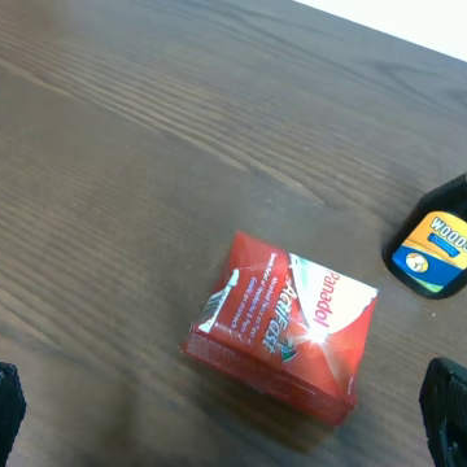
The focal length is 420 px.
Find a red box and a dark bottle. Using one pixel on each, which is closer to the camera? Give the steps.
Red box: pixel (279, 332), depth: about 20.3 cm
Dark bottle: pixel (452, 239), depth: about 23.4 cm
Compare the depths: 20.3 < 23.4
Answer: red box
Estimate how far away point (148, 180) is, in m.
0.300
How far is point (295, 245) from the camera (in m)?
0.283
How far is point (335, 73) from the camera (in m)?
0.441
